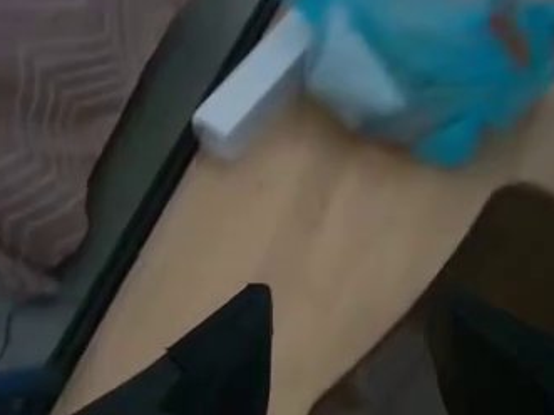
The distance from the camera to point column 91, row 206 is 4.8 feet.
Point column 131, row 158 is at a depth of 5.0 feet.
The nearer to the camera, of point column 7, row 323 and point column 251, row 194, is point column 251, row 194.
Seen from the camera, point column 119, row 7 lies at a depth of 4.4 feet.
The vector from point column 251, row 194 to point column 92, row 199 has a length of 3.3 feet.
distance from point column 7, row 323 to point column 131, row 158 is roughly 1.7 feet
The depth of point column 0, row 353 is 4.5 feet.
